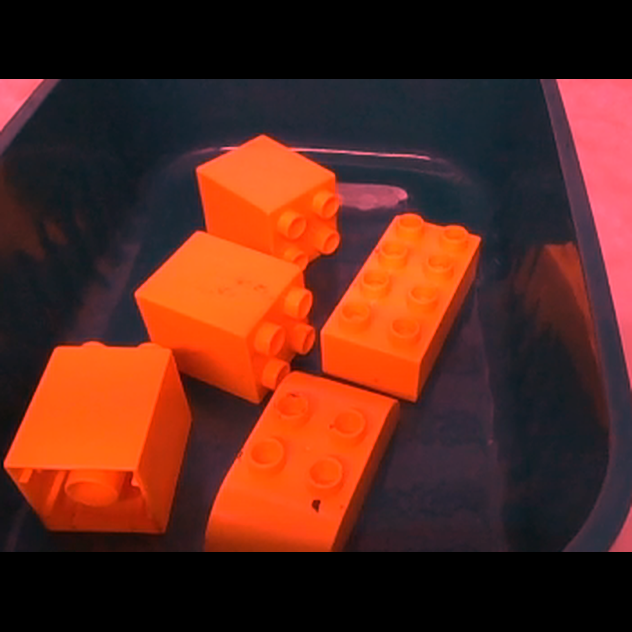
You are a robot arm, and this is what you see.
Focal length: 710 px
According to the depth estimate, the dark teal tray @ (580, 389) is 6.0 inches from the camera.
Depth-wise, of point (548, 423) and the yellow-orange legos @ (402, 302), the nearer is point (548, 423).
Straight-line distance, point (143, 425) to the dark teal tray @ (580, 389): 4.1 inches.
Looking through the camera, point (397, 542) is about 7.2 inches away.
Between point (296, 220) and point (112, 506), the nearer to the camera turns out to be point (112, 506).
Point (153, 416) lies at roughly 7.1 inches from the camera.
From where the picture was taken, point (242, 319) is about 7.9 inches away.
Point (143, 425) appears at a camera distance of 6.9 inches.
